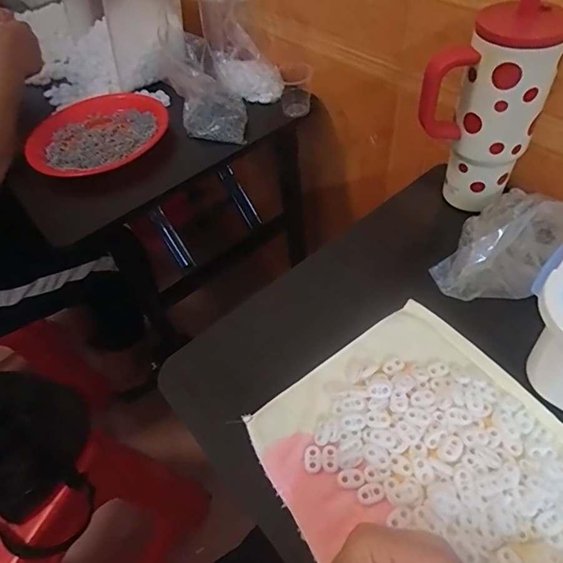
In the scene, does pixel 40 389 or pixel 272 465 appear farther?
pixel 40 389

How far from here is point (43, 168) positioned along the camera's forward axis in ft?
2.35

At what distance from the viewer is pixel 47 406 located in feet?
2.41

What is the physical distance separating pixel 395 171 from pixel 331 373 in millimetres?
471

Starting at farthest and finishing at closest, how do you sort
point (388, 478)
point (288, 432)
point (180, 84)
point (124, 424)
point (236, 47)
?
point (124, 424), point (236, 47), point (180, 84), point (288, 432), point (388, 478)

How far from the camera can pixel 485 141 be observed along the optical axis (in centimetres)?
47.7

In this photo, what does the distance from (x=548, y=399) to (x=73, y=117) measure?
87.6 centimetres

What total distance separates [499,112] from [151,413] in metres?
1.18

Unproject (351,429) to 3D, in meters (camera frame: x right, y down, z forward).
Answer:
(0.062, 0.131, 0.392)

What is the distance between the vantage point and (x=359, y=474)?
0.37 meters

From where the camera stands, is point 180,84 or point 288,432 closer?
point 288,432

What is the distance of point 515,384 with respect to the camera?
0.41 meters

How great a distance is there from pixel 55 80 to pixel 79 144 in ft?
1.08

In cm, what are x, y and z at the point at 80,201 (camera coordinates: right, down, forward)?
(-33.0, -13.0, 72.0)

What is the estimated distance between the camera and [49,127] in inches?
31.91

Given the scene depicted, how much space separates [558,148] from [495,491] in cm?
40.8

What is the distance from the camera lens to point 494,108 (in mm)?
447

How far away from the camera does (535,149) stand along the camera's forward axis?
1.902ft

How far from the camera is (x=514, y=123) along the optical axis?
45.5 cm

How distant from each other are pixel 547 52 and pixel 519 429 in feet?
1.13

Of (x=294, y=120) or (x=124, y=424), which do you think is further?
(x=124, y=424)

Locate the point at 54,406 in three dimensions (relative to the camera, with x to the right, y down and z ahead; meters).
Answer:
(-0.382, 0.209, 0.739)

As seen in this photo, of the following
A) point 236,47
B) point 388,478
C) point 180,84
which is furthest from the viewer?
point 236,47
